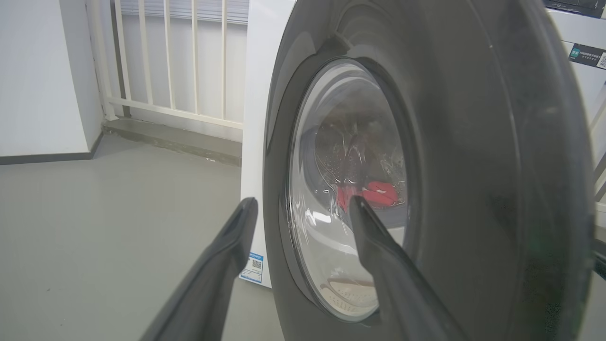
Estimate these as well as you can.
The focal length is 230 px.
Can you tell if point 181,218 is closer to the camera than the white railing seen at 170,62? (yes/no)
yes
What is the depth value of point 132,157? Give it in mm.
about 1339 mm
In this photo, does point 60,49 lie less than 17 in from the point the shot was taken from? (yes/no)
no
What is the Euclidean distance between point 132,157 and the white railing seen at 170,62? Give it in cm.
about 60.0 cm
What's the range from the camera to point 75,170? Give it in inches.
about 44.8 in
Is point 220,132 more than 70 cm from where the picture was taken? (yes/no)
yes
